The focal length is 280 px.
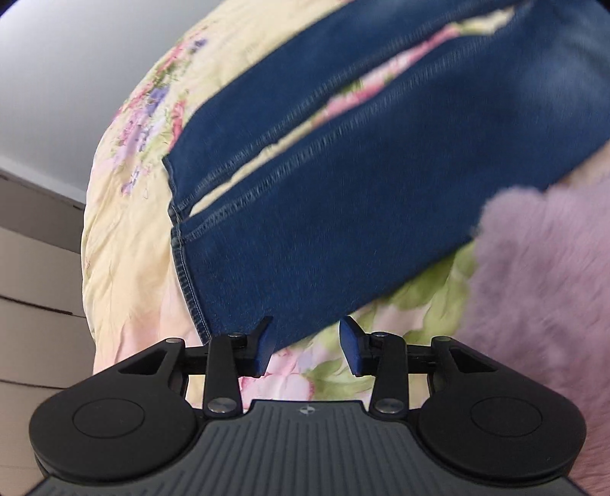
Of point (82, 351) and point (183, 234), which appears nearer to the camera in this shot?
point (183, 234)

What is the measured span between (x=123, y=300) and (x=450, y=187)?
0.386 meters

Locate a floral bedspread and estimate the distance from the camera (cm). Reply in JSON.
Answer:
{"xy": [126, 229], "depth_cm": 39.0}

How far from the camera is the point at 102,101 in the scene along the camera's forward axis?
1520 millimetres

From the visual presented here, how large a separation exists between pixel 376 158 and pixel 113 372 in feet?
0.695

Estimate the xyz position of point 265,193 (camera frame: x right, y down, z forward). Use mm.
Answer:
(-36, -53, 242)

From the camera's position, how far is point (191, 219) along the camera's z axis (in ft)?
0.881

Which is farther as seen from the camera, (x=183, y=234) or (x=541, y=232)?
(x=183, y=234)

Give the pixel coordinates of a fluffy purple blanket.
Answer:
(534, 286)

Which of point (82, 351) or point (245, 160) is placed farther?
point (82, 351)

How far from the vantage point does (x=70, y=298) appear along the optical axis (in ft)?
3.908

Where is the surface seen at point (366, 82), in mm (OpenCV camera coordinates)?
(61, -175, 247)

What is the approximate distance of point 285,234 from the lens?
224 mm

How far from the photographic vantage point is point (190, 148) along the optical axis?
0.351 meters

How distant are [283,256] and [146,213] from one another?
0.272m

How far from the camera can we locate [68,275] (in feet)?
4.054

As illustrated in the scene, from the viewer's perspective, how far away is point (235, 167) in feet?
0.959

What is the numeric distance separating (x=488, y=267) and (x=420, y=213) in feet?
0.200

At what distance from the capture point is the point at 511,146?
162 mm
